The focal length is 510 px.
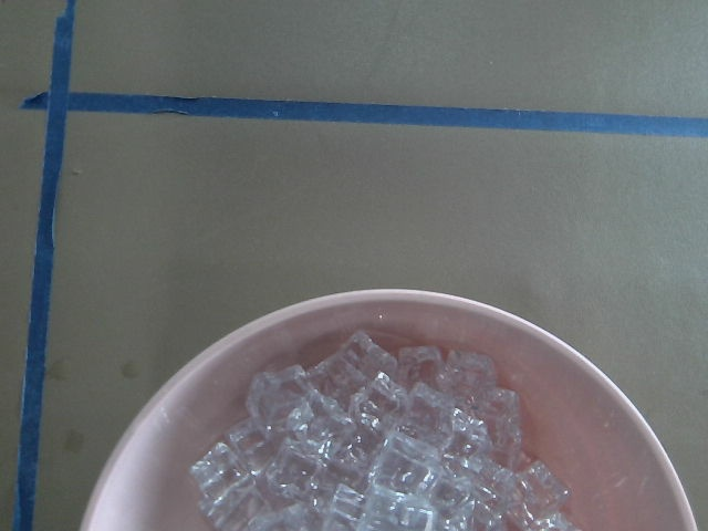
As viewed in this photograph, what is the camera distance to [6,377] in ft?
0.848

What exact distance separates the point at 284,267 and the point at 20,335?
13.9cm

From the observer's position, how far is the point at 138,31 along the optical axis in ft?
0.888

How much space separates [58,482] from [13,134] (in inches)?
7.10

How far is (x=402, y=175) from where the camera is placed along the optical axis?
26.9 cm

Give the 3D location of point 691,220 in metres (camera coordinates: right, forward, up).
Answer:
(0.178, 0.271, 0.023)

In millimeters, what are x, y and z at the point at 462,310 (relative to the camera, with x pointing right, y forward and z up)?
(36, 172, -16)

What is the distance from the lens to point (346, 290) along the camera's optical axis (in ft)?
0.870

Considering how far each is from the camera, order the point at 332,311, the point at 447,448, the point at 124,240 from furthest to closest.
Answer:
the point at 124,240, the point at 447,448, the point at 332,311

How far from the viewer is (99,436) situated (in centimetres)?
25.8

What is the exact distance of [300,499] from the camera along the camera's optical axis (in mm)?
215

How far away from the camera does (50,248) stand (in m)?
0.263

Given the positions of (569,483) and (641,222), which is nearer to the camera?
(569,483)

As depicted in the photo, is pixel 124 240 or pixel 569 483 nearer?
pixel 569 483

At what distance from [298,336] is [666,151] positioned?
0.220 metres

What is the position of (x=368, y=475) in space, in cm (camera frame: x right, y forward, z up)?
(0.6, 21.3, -8.8)

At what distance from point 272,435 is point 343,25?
20.9 centimetres

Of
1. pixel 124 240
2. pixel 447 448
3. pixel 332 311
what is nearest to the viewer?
pixel 332 311

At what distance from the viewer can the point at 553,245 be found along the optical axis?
268 millimetres

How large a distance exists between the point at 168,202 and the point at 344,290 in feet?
0.335

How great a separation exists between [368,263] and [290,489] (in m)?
0.113

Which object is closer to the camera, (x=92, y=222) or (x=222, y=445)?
(x=222, y=445)

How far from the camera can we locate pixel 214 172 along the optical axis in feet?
0.876
